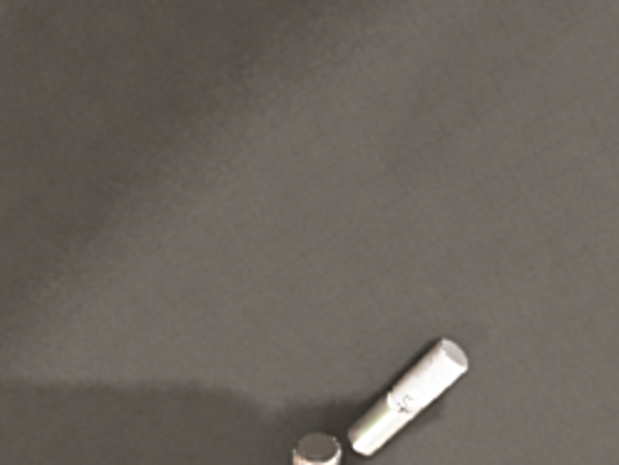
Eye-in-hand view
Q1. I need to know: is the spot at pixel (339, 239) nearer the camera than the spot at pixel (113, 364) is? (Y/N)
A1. Y.

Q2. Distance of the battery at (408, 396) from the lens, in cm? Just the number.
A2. 17.9

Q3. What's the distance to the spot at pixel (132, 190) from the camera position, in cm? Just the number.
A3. 16.4

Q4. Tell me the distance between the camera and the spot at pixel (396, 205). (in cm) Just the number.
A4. 16.1

